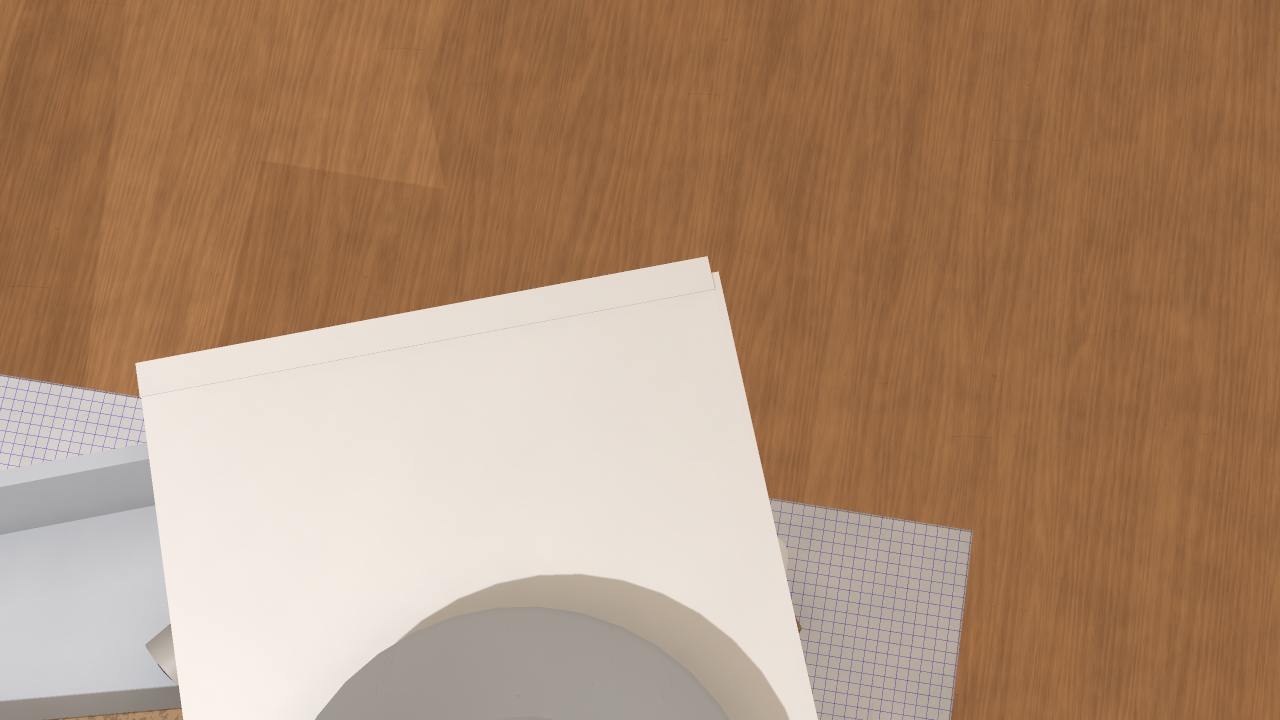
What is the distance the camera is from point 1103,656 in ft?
6.848

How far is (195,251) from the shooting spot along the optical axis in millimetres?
2216

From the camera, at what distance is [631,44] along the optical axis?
7.514 feet

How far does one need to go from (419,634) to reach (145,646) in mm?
217

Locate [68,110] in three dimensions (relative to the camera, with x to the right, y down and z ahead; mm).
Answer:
(-662, -289, 2265)

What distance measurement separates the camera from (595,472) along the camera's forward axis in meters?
0.886

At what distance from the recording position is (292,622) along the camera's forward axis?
0.866 metres

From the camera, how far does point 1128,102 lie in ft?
7.449

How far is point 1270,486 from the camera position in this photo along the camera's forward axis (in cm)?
214.1

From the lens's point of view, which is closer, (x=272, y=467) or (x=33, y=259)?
(x=272, y=467)

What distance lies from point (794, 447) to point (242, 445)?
4.305 ft

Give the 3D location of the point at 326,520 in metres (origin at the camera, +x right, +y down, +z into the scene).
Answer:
(-0.141, 0.072, 0.879)

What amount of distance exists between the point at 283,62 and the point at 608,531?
152.1 cm

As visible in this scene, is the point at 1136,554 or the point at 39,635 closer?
the point at 39,635

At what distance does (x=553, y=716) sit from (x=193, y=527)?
7.23 inches

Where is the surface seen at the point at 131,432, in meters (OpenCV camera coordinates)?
(-0.375, 0.054, 1.443)

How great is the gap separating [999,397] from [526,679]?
4.583 feet

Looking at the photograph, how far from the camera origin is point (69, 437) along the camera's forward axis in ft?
4.729

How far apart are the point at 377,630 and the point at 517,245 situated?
1.376 meters

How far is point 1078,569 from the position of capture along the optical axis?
2.114 meters

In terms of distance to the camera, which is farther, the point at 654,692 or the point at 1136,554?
the point at 1136,554

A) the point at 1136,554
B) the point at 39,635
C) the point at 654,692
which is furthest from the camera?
the point at 1136,554

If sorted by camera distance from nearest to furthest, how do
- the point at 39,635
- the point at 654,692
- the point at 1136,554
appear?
the point at 654,692 → the point at 39,635 → the point at 1136,554
